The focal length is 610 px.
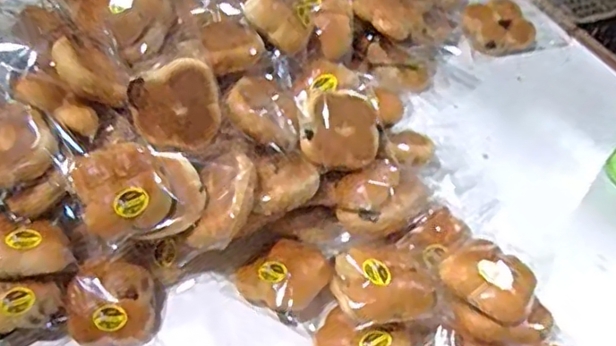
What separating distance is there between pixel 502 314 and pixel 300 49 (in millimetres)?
443

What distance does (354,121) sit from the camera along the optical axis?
2.616 feet

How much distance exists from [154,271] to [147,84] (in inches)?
9.37

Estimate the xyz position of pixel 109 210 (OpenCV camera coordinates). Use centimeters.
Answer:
(-22.9, 4.3, 67.7)

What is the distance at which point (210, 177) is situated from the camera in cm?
75.3

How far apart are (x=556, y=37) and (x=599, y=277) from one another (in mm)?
485

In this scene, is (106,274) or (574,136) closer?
(106,274)

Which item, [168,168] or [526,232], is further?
[526,232]

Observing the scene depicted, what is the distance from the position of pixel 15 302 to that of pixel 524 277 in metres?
0.607

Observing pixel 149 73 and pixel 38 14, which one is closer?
pixel 149 73

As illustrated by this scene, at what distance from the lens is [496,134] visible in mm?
1015

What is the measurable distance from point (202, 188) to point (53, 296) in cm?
22.7

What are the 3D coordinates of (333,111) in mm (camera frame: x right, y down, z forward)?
(30, -79, 795)

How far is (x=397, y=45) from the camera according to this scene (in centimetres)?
98.2

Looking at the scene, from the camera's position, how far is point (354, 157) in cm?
79.2

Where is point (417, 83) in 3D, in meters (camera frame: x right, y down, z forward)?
(0.178, -0.148, 1.046)

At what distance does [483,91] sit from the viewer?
107.7 centimetres

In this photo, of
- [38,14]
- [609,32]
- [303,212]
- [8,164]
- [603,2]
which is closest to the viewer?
[8,164]

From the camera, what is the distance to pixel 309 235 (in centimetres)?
83.5

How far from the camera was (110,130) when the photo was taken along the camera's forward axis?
2.466ft

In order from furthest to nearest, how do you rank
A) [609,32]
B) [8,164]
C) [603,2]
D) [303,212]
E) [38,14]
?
[603,2] > [609,32] > [38,14] > [303,212] > [8,164]

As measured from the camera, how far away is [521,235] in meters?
0.894

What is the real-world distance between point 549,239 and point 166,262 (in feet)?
1.747
